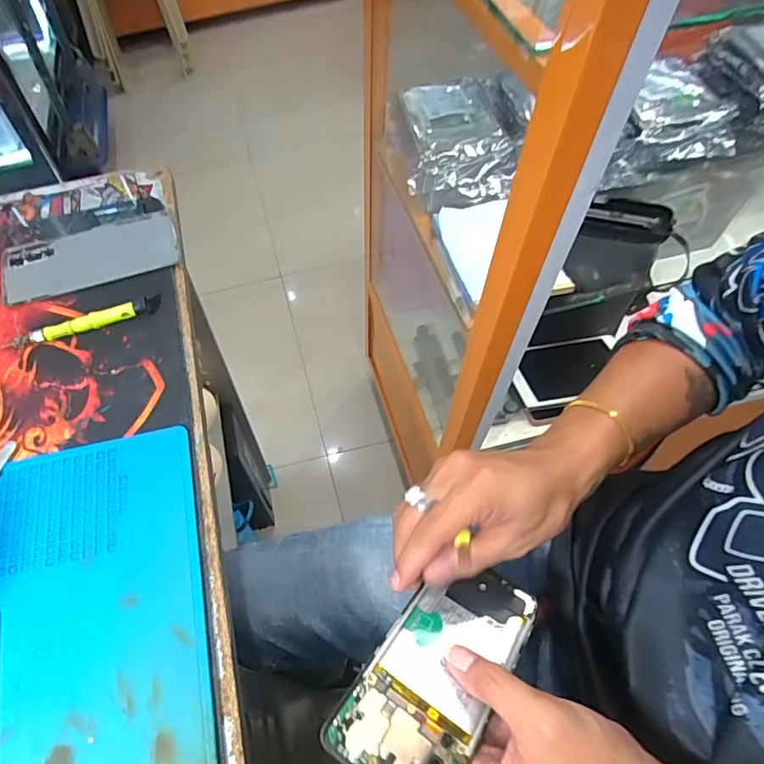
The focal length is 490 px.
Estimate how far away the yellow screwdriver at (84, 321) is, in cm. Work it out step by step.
Edges: (13, 346), (159, 301)
Actual span parallel to the image plane ≈ 12.7 cm
Apparent span = sqrt((159 - 13)^2 + (346 - 301)^2) = 153 px
Depth = focal length * actual span / apparent span = 490 * 12.7 / 153 = 40.7 cm
